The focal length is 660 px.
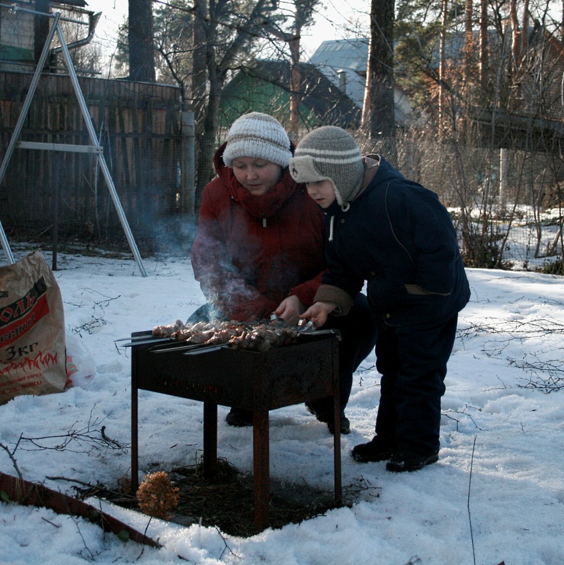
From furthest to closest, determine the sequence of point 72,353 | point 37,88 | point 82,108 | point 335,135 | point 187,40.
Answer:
point 187,40 → point 37,88 → point 82,108 → point 72,353 → point 335,135

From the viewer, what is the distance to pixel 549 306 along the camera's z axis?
20.5 ft

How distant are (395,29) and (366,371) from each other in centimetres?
2063

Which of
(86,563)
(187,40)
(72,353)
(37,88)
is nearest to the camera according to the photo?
(86,563)

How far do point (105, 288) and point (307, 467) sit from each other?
13.4ft

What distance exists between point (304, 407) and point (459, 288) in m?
1.46

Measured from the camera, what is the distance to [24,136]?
929cm

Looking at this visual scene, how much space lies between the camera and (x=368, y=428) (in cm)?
365

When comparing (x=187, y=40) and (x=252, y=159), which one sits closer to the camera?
(x=252, y=159)

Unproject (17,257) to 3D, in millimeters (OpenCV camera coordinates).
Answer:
(-3219, -304, 8086)

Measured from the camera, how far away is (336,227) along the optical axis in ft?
10.2

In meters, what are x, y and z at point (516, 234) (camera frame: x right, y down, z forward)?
(3.47, -0.70, 9.82)

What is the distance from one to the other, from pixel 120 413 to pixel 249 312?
1.00 meters

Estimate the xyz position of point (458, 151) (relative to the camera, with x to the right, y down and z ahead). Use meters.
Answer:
(2.32, -1.71, 8.71)

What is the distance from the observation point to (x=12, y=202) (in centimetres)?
959

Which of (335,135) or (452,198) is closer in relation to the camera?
(335,135)

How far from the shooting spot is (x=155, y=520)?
2.42 meters

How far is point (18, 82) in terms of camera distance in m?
9.14

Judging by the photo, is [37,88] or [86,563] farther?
[37,88]

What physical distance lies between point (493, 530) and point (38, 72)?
7.03m

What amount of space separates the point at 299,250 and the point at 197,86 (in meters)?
10.8

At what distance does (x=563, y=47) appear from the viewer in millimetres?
9539

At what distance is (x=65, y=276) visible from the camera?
7262 millimetres
